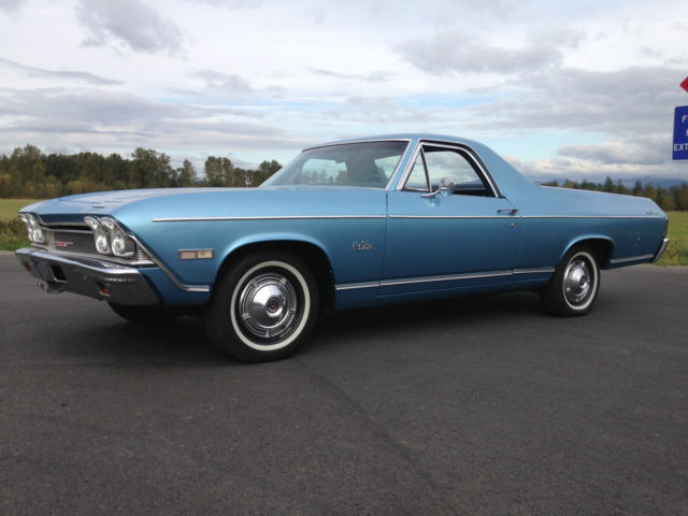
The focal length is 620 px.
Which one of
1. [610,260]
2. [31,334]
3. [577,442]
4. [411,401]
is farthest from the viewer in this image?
[610,260]

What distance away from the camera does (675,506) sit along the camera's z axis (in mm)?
2184

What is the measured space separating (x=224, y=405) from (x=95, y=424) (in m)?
0.60

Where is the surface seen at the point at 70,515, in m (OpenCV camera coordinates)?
(-0.89, 0.84, 2.04)

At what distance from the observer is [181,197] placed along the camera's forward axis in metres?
3.55

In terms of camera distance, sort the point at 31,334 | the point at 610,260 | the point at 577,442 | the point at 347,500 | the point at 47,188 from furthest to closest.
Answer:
the point at 47,188, the point at 610,260, the point at 31,334, the point at 577,442, the point at 347,500

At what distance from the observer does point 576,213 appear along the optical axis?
558cm

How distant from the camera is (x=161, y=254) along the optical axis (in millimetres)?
3426

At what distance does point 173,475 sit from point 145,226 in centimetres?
149

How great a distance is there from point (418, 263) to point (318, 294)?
0.80 metres

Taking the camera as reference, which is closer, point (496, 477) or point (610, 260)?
point (496, 477)

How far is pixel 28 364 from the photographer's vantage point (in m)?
3.79

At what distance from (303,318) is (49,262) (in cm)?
161

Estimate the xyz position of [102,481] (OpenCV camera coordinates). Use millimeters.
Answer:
(-881, 814, 2277)

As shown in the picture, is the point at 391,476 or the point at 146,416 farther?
the point at 146,416

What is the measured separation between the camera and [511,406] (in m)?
3.18

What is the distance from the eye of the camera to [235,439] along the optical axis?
106 inches

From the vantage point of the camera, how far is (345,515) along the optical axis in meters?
2.07

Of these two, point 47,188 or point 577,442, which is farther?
point 47,188

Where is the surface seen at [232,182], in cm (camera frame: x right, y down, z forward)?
(-107, -73, 598)

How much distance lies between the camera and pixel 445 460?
8.25ft

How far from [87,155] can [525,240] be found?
4238 centimetres

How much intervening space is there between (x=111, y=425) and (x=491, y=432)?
5.66 ft
